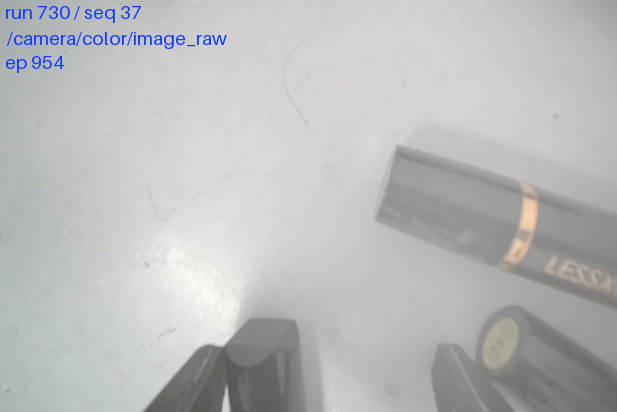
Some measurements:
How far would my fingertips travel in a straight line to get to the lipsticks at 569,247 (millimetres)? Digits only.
65
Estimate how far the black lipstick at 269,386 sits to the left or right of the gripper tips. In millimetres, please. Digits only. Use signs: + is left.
15
